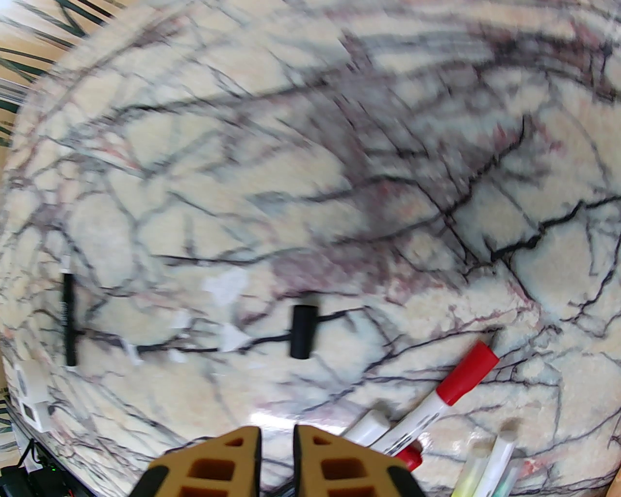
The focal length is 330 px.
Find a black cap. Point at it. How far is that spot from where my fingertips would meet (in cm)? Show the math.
Where the fingertips would meet: pixel (287, 414), depth ≈ 9.0 cm
Black cap: pixel (304, 318), depth ≈ 18.5 cm
Forward = object depth - fingertip depth = 18.5 - 9.0 = 9.5 cm
Right of the fingertips ≈ 1.2 cm
Down from the fingertips ≈ -1.1 cm
Total distance = √(forward² + right² + down²) = √(9.5² + 1.2² + (-1.1)²) = 9.6 cm
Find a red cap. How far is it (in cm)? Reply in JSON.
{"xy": [479, 361], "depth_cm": 14.1}
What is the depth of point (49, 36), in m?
0.35
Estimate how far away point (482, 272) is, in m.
0.15
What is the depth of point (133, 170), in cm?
26.6
